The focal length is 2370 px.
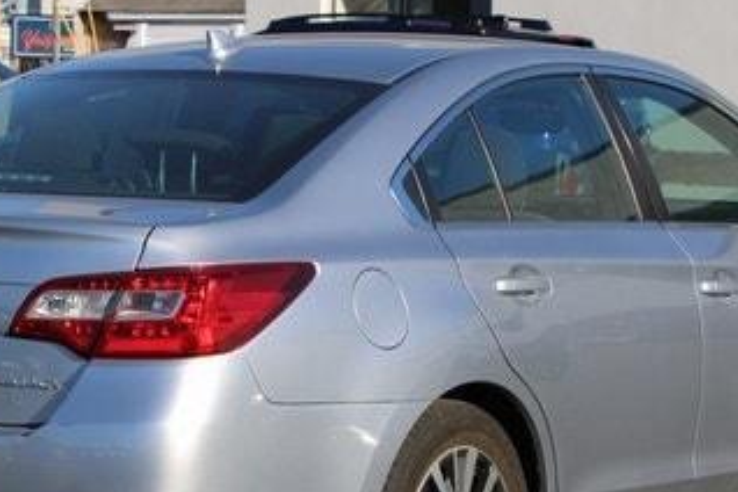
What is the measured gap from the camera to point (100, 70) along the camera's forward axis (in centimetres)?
653

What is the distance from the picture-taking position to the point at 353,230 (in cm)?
558

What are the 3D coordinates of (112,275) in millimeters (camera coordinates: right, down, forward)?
(-563, 64, 5193)

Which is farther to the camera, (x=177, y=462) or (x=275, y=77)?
(x=275, y=77)

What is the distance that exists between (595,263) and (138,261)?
1522 millimetres

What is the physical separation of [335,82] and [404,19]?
1.27 m

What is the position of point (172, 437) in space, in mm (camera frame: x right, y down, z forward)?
(-425, 414, 5113)

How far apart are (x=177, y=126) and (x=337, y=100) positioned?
41 centimetres

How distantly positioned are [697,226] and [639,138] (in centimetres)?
30

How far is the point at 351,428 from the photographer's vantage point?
5.39 m

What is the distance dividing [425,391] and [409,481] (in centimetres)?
22

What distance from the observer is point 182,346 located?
516cm

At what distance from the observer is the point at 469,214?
601cm

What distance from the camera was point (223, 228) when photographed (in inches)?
210

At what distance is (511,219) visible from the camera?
20.1 ft

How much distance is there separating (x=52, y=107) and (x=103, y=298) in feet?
4.16

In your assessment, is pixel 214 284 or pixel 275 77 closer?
pixel 214 284

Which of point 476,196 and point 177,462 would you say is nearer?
point 177,462

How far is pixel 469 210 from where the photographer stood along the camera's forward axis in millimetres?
6026

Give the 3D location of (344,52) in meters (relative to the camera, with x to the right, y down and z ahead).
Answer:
(-0.07, -0.53, 6.46)

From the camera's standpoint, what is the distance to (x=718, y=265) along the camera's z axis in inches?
264
